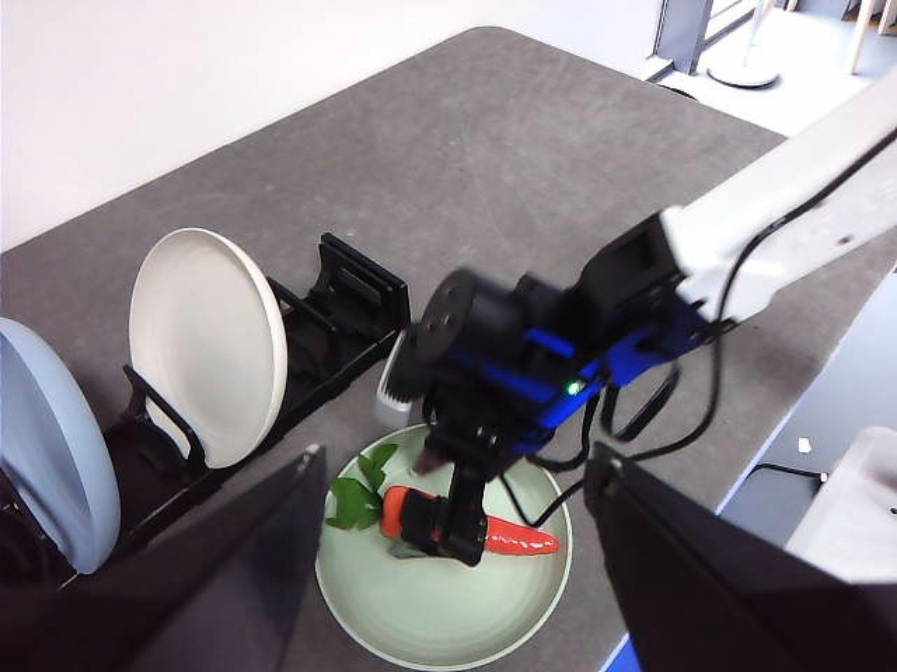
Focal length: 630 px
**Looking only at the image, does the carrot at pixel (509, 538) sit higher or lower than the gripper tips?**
lower

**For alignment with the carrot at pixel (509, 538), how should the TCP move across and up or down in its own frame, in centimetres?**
right by 4.0, down by 25.1

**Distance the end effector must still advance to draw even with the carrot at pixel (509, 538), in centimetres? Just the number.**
29.8

